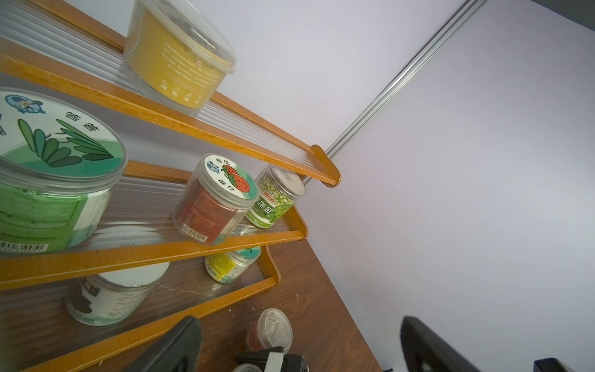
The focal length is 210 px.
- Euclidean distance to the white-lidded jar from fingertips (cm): 26
